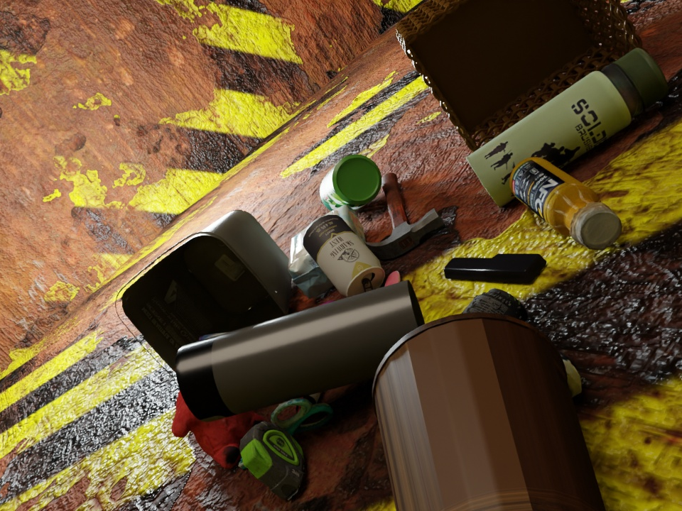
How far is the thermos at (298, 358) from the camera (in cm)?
64.5
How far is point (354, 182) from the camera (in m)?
1.067
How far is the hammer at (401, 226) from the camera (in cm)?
100.3
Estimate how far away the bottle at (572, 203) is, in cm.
66.0
